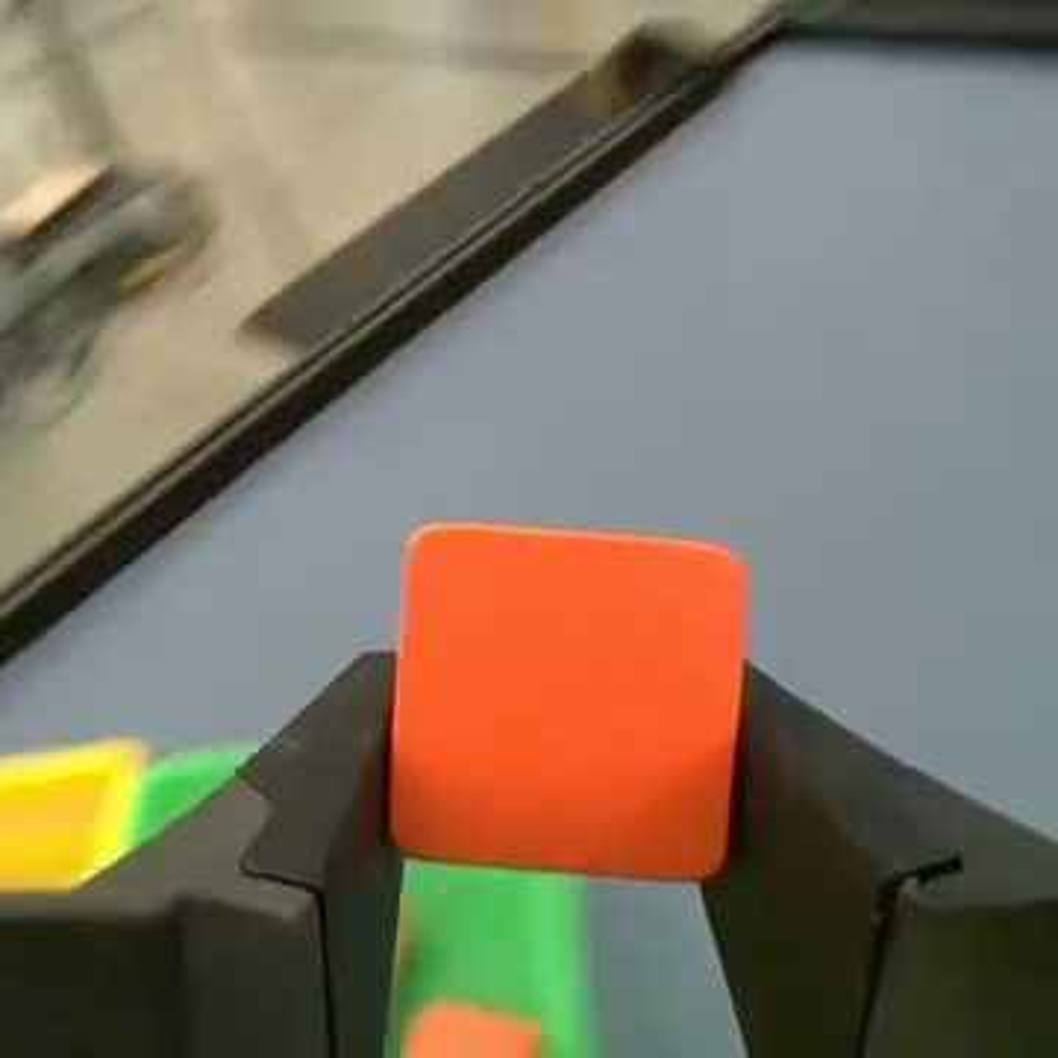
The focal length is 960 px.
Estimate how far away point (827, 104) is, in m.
0.565
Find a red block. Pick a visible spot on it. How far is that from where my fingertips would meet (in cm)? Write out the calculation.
Where the fingertips would meet: pixel (542, 704), depth ≈ 11.0 cm
Red block: pixel (568, 695), depth ≈ 8.4 cm
Ahead = object depth − fingertip depth = 8.4 − 11.0 = -2.6 cm
Right of the fingertips ≈ 0.0 cm
Down from the fingertips ≈ -0.5 cm
Total distance = √(ahead² + right² + down²) = √((-2.6)² + 0.0² + (-0.5)²) = 2.6 cm
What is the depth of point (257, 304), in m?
2.376
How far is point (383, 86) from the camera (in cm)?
334.1
